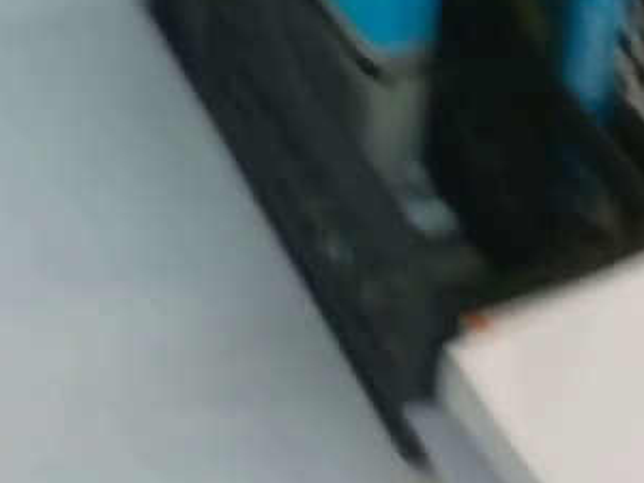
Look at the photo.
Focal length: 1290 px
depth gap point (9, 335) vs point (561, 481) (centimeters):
15.5
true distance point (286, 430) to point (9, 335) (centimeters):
11.7
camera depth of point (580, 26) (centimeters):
43.9
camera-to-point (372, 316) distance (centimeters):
47.1
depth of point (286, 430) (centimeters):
50.2
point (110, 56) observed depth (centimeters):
63.0
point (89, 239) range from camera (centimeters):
55.6
